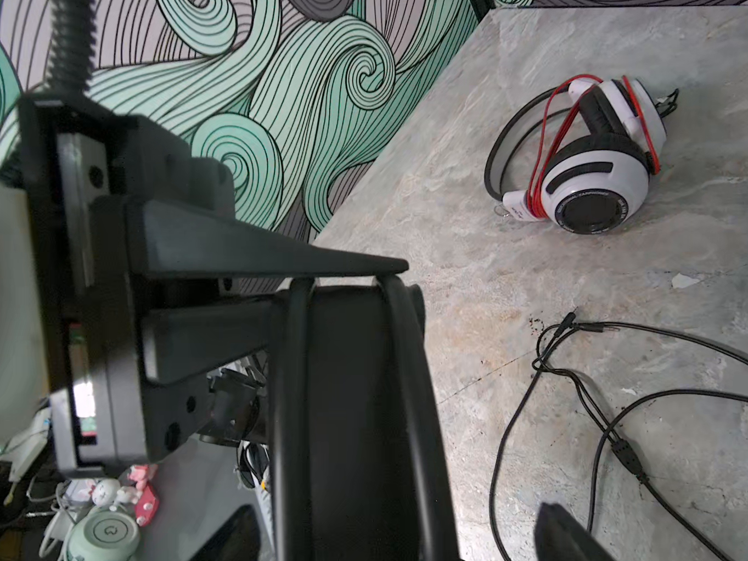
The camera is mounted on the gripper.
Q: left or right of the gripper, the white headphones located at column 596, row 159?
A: right
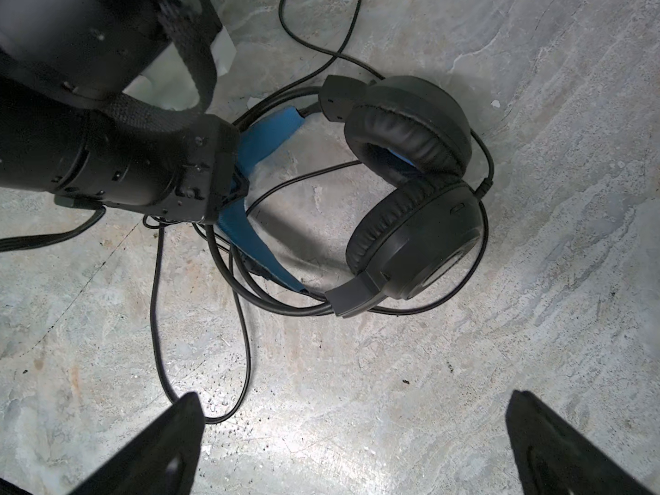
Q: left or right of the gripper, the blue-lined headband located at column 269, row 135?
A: left
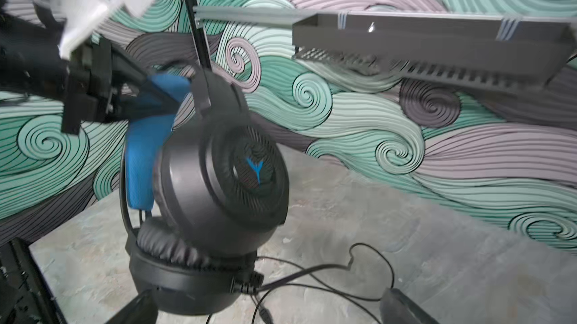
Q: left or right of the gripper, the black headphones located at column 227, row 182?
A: left
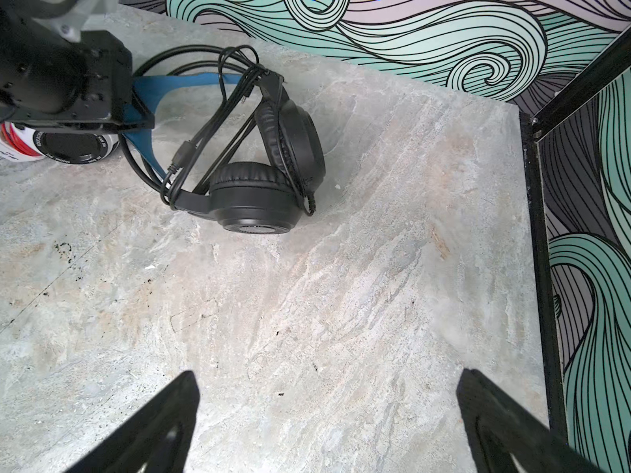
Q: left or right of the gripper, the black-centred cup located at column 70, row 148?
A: left
